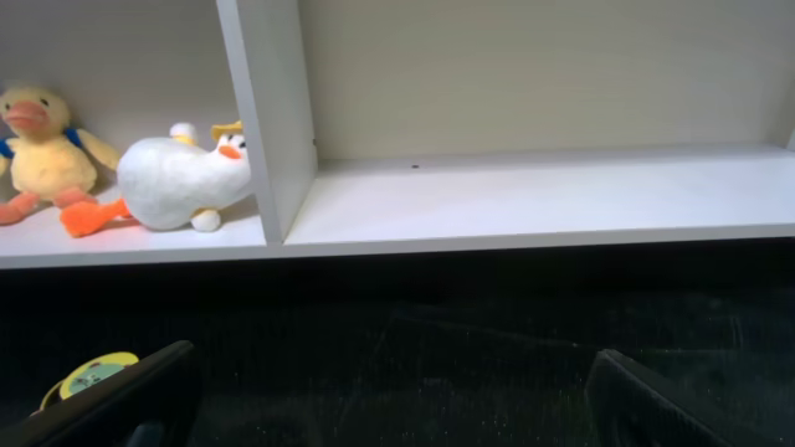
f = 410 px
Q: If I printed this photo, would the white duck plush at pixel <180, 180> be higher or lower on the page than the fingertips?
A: Higher
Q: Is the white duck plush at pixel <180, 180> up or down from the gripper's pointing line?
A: Down
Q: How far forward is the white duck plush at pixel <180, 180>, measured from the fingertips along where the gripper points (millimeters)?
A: 220 mm
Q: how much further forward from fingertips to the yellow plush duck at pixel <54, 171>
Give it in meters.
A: 0.282 m
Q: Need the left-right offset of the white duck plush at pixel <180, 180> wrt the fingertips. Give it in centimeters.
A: Left: 17.2 cm
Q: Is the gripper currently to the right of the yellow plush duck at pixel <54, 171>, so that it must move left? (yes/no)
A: Yes
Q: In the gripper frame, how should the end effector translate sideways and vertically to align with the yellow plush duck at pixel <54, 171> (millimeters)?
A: Left: 329 mm / down: 61 mm
